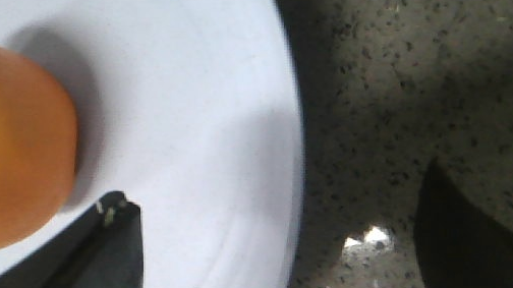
The side offset from the fingertips to the orange works out to 8.2 cm to the left.
The along-axis distance from the fingertips to the orange works out to 4.4 cm.
